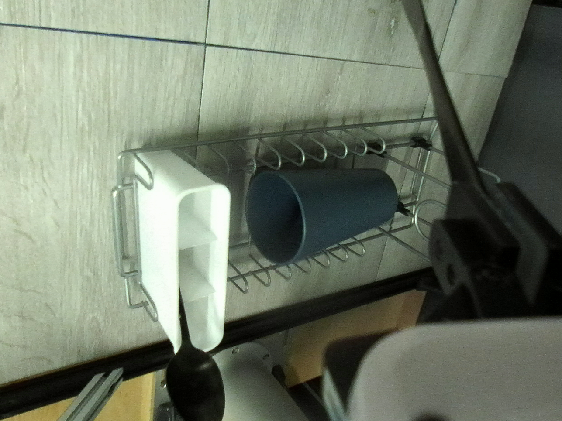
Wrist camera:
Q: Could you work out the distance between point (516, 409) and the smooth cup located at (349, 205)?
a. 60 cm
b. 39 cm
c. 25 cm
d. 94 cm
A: b.
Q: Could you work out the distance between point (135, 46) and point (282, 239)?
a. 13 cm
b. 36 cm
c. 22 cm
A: c.
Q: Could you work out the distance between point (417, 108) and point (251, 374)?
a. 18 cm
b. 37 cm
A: b.
